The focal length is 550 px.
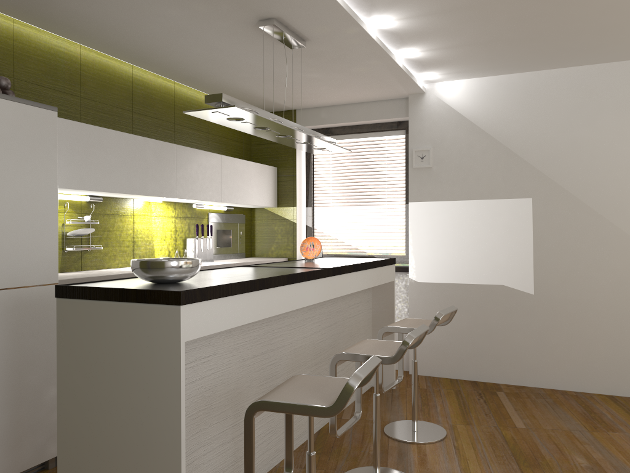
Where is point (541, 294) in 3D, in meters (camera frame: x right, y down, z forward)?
(1.97, 0.50, 4.74)

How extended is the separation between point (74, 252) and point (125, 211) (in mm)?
577

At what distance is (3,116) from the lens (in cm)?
285

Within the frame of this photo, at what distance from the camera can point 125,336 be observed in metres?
2.17

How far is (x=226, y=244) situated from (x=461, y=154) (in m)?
2.46

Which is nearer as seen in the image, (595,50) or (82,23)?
(82,23)

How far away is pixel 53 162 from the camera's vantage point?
313cm

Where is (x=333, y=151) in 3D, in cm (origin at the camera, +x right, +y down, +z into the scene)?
(15, -66, 426)

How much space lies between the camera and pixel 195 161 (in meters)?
4.57

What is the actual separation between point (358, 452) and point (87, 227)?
244 centimetres

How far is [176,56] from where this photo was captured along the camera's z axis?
4062 millimetres

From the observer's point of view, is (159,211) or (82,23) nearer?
(82,23)

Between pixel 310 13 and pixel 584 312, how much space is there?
331 centimetres

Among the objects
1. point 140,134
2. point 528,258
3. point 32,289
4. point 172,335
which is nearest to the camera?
point 172,335

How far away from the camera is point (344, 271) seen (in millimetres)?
3618

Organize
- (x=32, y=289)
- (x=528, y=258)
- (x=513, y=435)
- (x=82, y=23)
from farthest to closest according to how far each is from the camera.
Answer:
(x=528, y=258) → (x=513, y=435) → (x=82, y=23) → (x=32, y=289)

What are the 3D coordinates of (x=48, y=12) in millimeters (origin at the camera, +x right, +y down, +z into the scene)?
(-1585, -1329, 3242)

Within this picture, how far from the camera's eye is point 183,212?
495cm

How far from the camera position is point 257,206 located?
220 inches

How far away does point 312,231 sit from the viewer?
5934 millimetres

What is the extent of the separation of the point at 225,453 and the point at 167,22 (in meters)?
2.55

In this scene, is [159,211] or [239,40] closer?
[239,40]

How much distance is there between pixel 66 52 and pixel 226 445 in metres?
2.86
